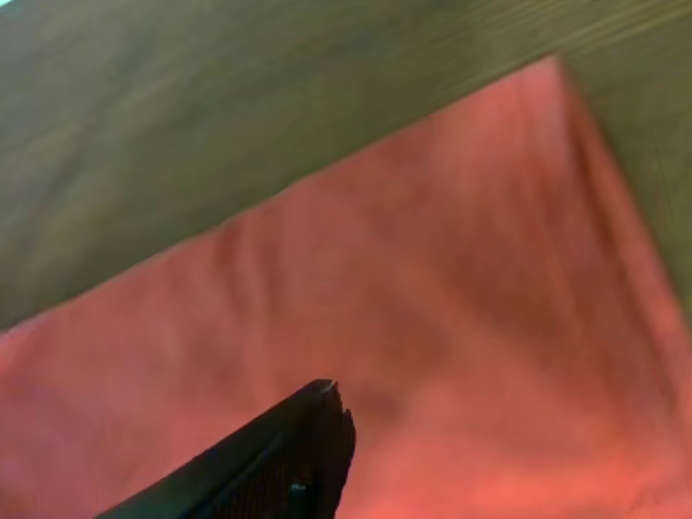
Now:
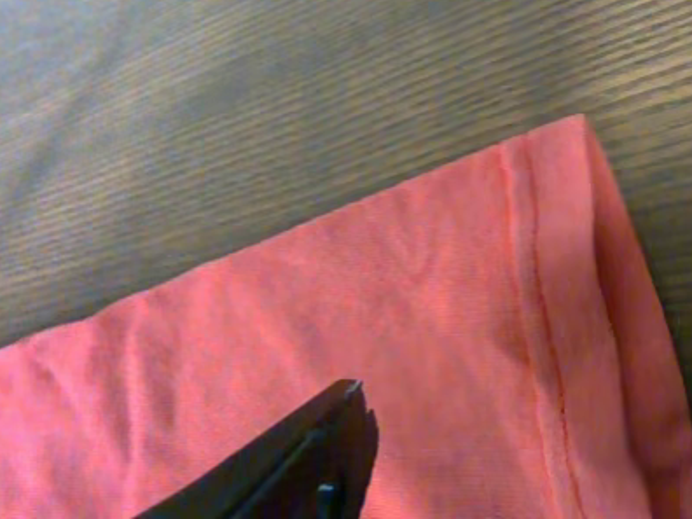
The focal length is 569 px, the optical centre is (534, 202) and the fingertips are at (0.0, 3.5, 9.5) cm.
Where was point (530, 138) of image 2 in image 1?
[519, 77]
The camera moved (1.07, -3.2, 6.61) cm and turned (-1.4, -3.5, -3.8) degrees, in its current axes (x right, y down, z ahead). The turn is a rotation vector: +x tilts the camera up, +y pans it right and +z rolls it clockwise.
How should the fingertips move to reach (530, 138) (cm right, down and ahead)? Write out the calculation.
Same point in image 1: (519, 77)
Lens distortion: small
Without the rotation = (519, 77) rotated by (1.4, 3.5, 3.8) degrees = (563, 63)
Shift in y = 63 − 138 = -75 px
Pixels from centre = 63 − 202 = -139 px
Depth = (focal length × move down − pixels from centre × move ahead) ÷ shift = (569 × (-3.2) − (-139) × 6.61) ÷ (-75) = (-1820.8 − (-918.79)) ÷ (-75) = -902.01 ÷ (-75) = 12.0 cm
Right of the camera = (x − centre x) × depth ÷ focal length = (530 − 534) × 12.0 ÷ 569 = -0.1 cm
Down from the camera = (y − centre y) × depth ÷ focal length = (138 − 202) × 12.0 ÷ 569 = -1.3 cm
Offset = (right, down, depth) − fingertips = (-0.1, -1.3, 12.0) − (0.0, 3.5, 9.5) = (-0.1, -4.8, 2.5) cm
Would the fingertips close on that exact spot? no
